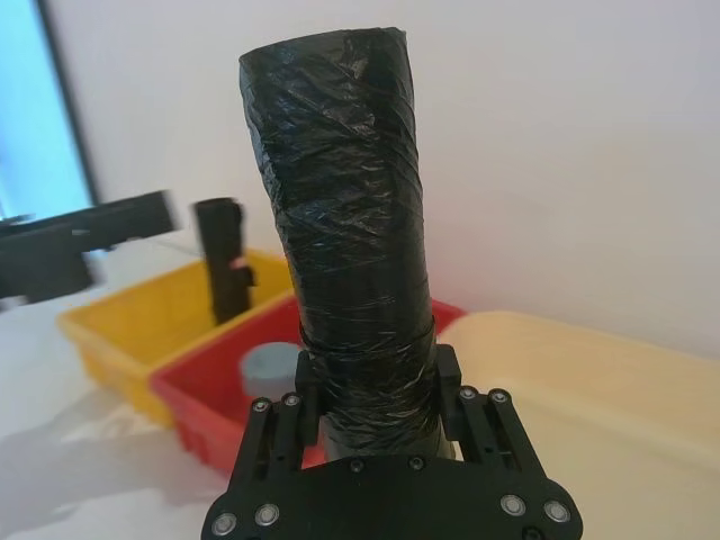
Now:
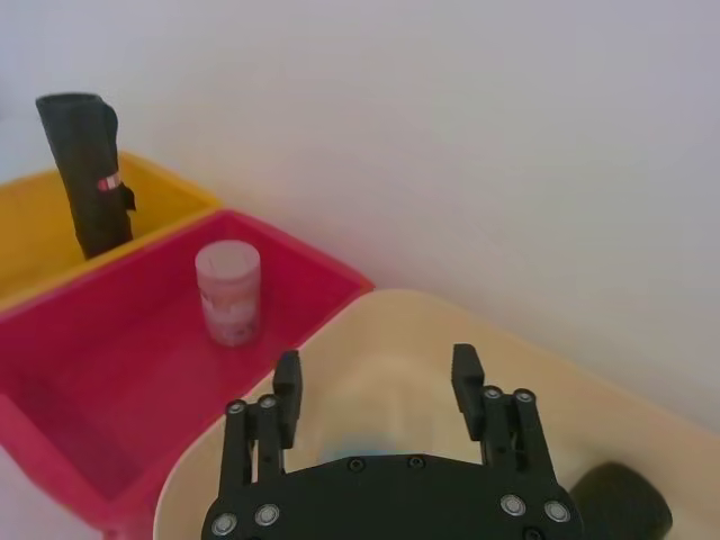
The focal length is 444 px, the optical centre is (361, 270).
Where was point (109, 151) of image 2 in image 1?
[237, 238]
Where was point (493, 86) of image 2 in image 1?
[533, 140]
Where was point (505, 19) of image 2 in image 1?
[533, 92]
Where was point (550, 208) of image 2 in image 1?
[600, 224]
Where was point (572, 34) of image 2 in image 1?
[586, 92]
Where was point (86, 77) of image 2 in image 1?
[196, 199]
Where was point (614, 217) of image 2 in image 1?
[656, 219]
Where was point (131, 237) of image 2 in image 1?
[249, 307]
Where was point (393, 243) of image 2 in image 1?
[470, 283]
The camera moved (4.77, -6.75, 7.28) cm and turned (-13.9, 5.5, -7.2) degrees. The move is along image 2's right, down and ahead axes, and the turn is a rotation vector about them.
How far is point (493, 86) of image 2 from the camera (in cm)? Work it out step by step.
Match in image 1: (533, 140)
Lens distortion: small
Without the rotation = (533, 140) rotated by (13.9, -5.5, 7.2) degrees = (523, 42)
Parallax in y = 42 − 86 = -44 px
Pixels from centre = 42 − 270 = -228 px
Depth = (focal length × move down − pixels from centre × move ahead) ÷ parallax = (444 × (-6.75) − (-228) × 7.28) ÷ (-44) = (-2997 − (-1659.84)) ÷ (-44) = -1337.16 ÷ (-44) = 30.4 cm
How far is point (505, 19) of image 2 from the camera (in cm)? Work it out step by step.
Match in image 1: (533, 92)
Lens distortion: small
Without the rotation = (533, 92) rotated by (13.9, -5.5, 7.2) degrees = (534, -15)
Parallax in y = -15 − 19 = -34 px
Pixels from centre = -15 − 270 = -285 px
Depth = (focal length × move down − pixels from centre × move ahead) ÷ parallax = (444 × (-6.75) − (-285) × 7.28) ÷ (-34) = (-2997 − (-2074.8)) ÷ (-34) = -922.2 ÷ (-34) = 27.1 cm
